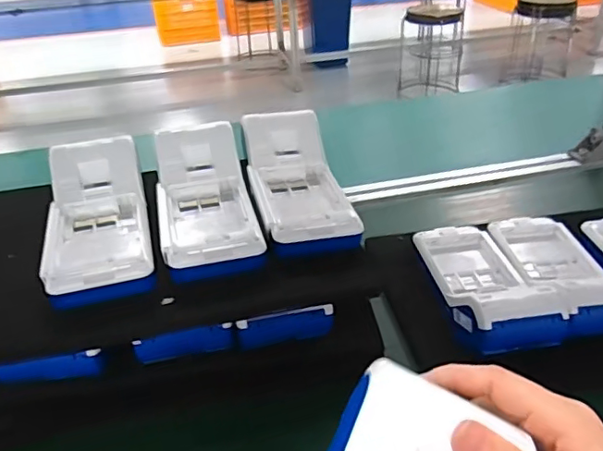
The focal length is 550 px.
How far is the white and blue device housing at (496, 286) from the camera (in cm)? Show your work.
Opposite edges: (413, 235), (566, 336)
Actual span ≈ 17.8 cm
Span in pixels = √((566 - 413)² + (336 - 235)²) = 183 px
Distance from the camera = focal length × actual span / span in pixels = 550 × 17.8 / 183 = 53.5 cm
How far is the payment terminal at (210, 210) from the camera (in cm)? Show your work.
Opposite edges: (191, 126), (218, 276)
Actual span ≈ 13.4 cm
Span in pixels = √((218 - 191)² + (276 - 126)²) = 152 px
Distance from the camera = focal length × actual span / span in pixels = 550 × 13.4 / 152 = 48.5 cm
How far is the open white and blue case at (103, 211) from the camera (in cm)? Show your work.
Opposite edges: (96, 140), (96, 302)
Actual span ≈ 13.6 cm
Span in pixels = 302 - 140 = 162 px
Distance from the camera = focal length × actual span / span in pixels = 550 × 13.6 / 162 = 46.2 cm
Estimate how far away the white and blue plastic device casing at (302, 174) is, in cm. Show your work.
Opposite edges: (273, 112), (322, 252)
Actual span ≈ 13.6 cm
Span in pixels = √((322 - 273)² + (252 - 112)²) = 148 px
Distance from the camera = focal length × actual span / span in pixels = 550 × 13.6 / 148 = 50.5 cm
